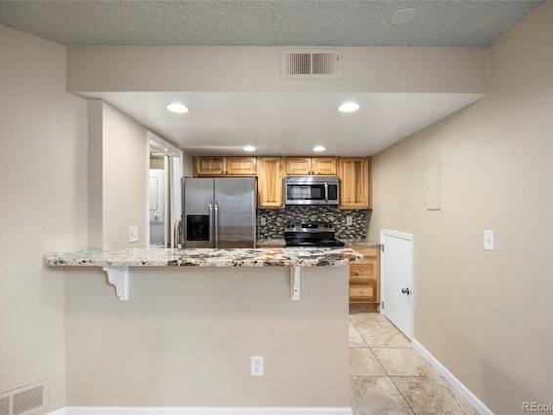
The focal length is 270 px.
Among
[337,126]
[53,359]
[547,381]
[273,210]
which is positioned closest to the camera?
[547,381]

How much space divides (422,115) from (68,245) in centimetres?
267

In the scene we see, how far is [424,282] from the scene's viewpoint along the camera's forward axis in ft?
7.96

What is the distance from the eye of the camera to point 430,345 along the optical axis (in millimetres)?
2336

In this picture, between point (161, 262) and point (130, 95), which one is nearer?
point (161, 262)

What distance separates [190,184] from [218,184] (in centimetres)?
34

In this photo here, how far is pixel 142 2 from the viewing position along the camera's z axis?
1315mm

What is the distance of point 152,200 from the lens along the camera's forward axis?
329 centimetres

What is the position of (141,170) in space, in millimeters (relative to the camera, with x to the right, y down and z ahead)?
(-1140, -308, 2231)

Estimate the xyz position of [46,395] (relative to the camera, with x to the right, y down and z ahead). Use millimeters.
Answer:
(-1387, 1129, 1584)

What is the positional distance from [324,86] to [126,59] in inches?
49.2

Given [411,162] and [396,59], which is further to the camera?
[411,162]

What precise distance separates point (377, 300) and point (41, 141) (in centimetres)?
371

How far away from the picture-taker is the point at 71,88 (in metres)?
1.64

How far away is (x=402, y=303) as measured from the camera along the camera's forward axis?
2869 mm

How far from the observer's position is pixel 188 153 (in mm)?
3524

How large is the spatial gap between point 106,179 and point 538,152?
2.54 metres

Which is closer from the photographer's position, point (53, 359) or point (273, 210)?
point (53, 359)

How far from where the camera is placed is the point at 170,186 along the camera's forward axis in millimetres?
3241

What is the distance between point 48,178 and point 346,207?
328cm

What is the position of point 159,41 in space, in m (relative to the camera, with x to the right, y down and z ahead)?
(-0.71, -1.00, 1.60)

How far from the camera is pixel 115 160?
74.4 inches

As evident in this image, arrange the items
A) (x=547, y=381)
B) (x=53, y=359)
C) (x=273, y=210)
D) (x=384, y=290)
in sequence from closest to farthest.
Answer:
(x=547, y=381)
(x=53, y=359)
(x=384, y=290)
(x=273, y=210)
